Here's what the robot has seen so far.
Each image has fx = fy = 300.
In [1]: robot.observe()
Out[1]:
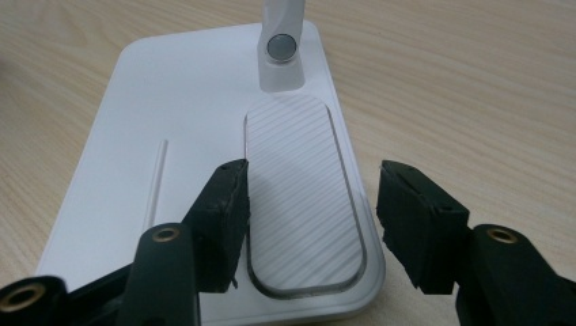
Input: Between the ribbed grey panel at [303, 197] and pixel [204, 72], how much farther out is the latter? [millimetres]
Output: around 54 mm
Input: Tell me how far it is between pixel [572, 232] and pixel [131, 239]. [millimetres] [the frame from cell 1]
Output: around 174 mm
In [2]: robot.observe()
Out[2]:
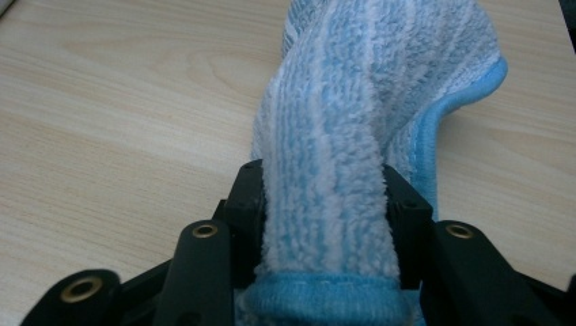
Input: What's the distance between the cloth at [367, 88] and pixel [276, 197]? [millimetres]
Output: around 38 mm
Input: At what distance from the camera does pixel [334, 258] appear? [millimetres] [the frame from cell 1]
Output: around 96 mm
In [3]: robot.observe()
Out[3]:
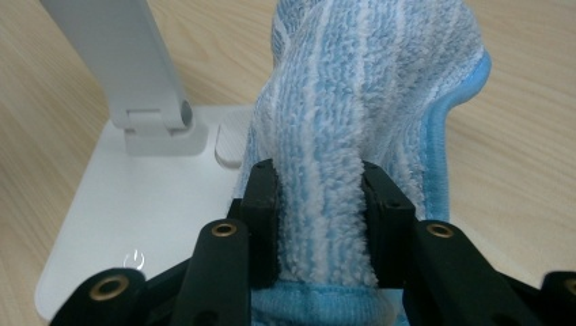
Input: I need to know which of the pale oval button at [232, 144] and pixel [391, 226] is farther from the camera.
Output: the pale oval button at [232, 144]
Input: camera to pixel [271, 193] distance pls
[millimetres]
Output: around 75 mm
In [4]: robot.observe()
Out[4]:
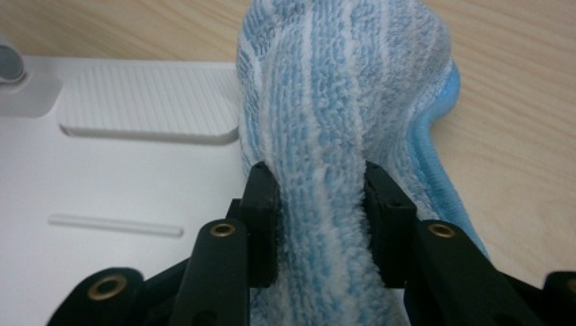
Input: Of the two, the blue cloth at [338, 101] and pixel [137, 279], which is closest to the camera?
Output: pixel [137, 279]
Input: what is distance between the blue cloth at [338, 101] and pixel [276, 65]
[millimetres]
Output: around 24 mm
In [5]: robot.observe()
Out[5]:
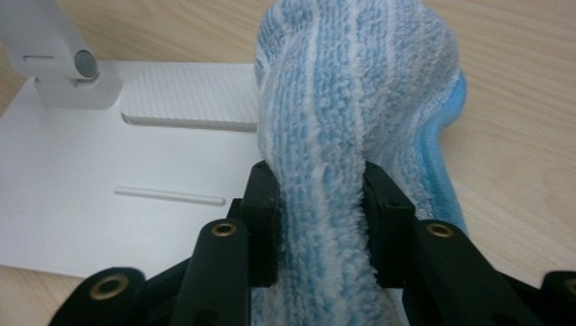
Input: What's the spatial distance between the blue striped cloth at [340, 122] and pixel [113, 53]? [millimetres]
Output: around 205 mm
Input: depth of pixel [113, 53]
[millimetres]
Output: around 213 mm
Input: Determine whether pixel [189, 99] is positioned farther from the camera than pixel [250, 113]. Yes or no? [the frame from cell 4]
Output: yes
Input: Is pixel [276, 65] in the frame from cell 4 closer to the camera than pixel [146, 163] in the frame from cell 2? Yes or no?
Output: yes
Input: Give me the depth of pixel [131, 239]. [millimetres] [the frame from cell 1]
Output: around 109 mm
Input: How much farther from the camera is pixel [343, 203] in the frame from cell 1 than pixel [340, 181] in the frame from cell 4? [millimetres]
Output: 29 mm
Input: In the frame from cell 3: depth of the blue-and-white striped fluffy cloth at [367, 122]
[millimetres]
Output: around 83 mm
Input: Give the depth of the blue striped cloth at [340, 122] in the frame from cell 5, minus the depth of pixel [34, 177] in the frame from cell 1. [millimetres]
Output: -60 mm
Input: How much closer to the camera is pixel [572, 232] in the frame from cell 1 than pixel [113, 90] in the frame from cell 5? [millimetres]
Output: 52 mm
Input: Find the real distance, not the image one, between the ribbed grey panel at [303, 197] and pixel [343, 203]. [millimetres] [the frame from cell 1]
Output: around 14 mm
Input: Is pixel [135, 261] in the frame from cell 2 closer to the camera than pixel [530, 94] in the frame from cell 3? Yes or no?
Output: yes
